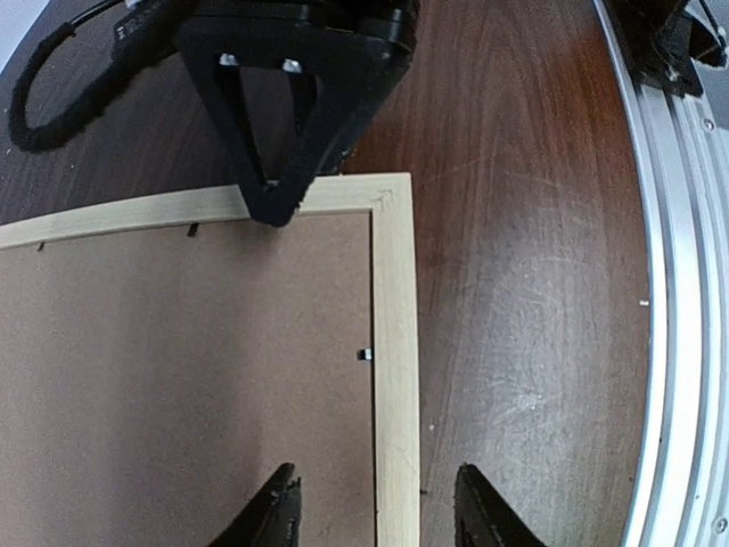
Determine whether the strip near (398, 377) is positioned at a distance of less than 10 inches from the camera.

Yes

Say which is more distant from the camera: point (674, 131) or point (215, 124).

Point (674, 131) is farther.

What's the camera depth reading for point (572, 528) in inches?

It's 6.1 inches away.

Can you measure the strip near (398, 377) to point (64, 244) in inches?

Approximately 8.7 inches.

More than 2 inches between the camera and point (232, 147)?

Yes

